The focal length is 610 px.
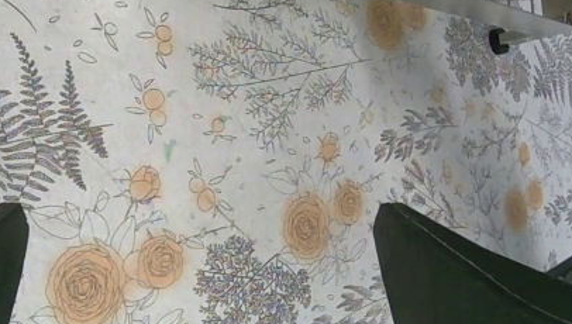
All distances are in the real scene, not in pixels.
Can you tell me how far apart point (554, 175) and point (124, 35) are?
18.41 inches

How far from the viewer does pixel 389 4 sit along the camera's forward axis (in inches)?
17.91

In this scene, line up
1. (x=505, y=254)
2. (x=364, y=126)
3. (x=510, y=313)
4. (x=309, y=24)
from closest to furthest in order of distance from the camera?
1. (x=510, y=313)
2. (x=309, y=24)
3. (x=364, y=126)
4. (x=505, y=254)

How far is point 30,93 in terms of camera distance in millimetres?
260

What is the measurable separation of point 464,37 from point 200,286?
1.084ft

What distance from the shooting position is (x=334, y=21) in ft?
1.347

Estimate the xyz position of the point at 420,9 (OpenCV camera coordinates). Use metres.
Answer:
(0.104, -0.120, 0.484)

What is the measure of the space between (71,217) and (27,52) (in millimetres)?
78

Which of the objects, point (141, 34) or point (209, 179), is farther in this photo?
point (209, 179)

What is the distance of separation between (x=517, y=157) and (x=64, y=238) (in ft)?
1.412

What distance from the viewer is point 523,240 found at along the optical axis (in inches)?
22.07

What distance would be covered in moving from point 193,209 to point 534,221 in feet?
1.233

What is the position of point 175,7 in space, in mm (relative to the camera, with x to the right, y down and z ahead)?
(-60, -83, 320)

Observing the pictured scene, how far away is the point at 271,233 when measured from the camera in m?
0.354

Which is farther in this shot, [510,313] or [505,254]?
[505,254]

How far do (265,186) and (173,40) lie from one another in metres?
0.100

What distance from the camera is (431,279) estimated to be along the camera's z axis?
0.386ft

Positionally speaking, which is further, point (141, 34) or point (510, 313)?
point (141, 34)

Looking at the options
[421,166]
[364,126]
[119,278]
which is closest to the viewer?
[119,278]

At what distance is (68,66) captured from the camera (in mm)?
274

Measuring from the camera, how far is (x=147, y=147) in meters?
0.301

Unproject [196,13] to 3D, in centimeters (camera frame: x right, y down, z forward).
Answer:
(-5.0, -8.3, 32.9)

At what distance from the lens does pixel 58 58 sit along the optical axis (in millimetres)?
270
